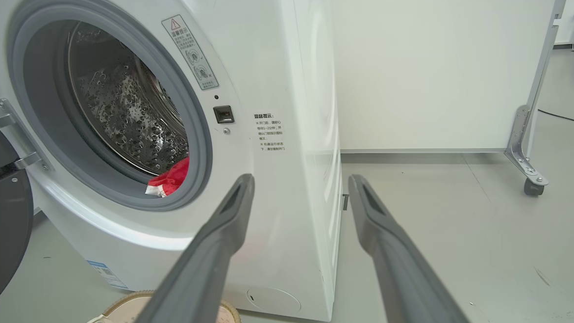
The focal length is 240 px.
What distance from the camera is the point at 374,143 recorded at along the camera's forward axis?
38.63 inches

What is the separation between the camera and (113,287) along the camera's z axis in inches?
26.15

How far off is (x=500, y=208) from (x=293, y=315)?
2.320ft

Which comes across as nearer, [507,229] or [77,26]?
[77,26]

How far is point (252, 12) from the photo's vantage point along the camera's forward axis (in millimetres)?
232

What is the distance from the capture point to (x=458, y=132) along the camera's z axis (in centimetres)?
87.6

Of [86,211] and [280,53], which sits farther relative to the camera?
[86,211]

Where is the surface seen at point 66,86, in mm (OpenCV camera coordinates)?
(-394, -134, 425)

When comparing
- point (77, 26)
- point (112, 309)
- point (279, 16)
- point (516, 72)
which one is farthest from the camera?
point (516, 72)

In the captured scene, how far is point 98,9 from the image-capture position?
275 mm

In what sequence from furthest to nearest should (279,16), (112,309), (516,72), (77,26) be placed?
(516,72) → (112,309) → (77,26) → (279,16)

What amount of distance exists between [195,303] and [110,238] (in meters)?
0.569

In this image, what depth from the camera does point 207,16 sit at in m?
0.243

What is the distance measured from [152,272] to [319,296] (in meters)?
0.376

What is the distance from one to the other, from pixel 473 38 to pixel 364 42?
1.075ft

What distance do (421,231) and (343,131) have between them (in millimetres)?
472

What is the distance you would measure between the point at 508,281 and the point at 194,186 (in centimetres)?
71.8

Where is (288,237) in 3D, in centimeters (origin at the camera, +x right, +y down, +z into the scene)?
(0.1, 11.8, 36.7)

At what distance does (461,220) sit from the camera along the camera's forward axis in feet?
2.292

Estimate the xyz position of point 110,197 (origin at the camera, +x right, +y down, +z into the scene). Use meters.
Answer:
(-0.337, 0.068, 0.447)

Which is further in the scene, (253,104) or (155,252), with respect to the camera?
(155,252)

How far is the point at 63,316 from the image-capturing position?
23.58 inches

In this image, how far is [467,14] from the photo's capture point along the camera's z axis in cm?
70.9
